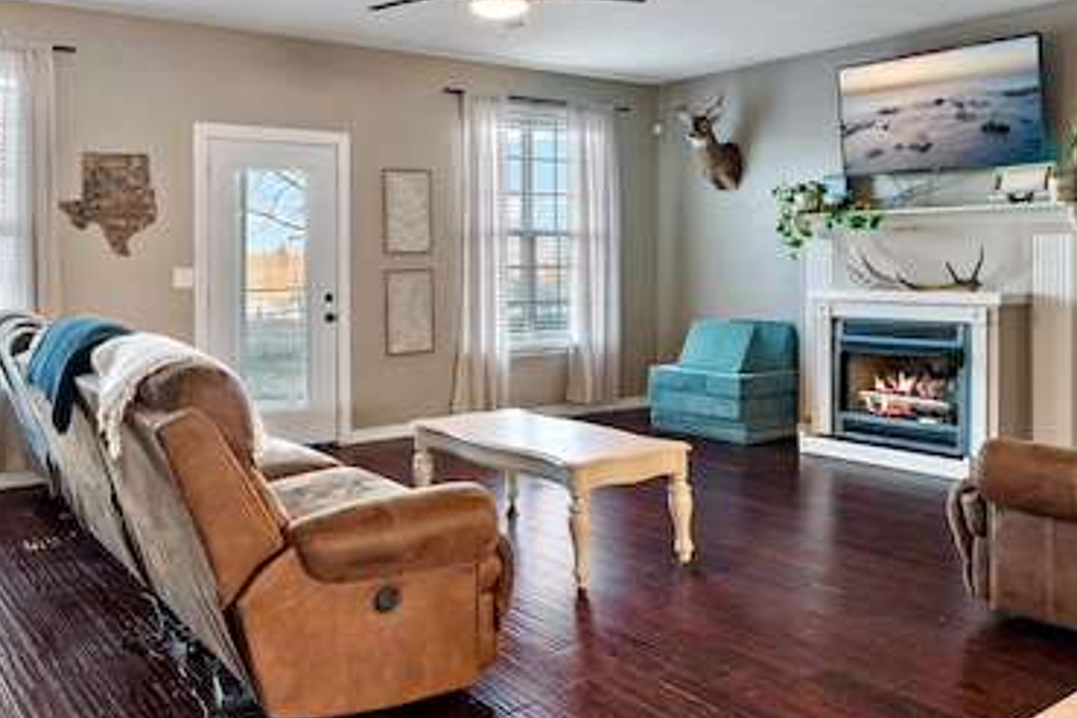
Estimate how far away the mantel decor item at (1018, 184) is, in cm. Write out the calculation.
Edges: (992, 185), (1052, 179)
Physical size ≈ 34.8 cm
Size in pixels = √((1052 - 992)² + (185 - 179)²) = 60 px
Focal length ≈ 1020 px
Depth = focal length · physical size / size in pixels = 1020 · 34.8 / 60 = 591.6 cm
